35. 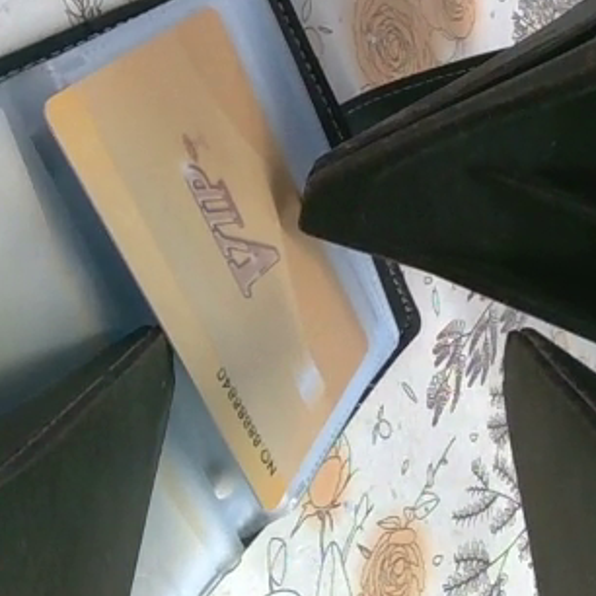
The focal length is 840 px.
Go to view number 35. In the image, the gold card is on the left.
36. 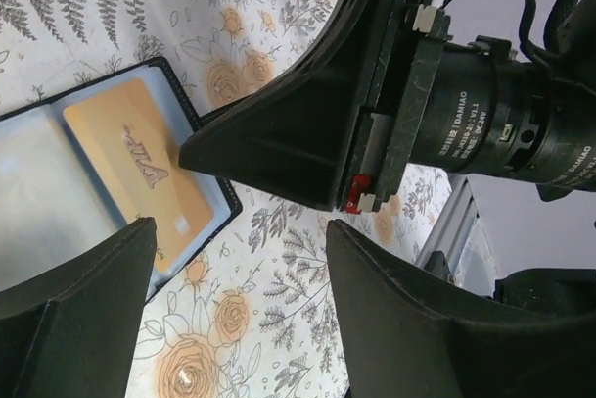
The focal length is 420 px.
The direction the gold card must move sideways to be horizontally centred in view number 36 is right.
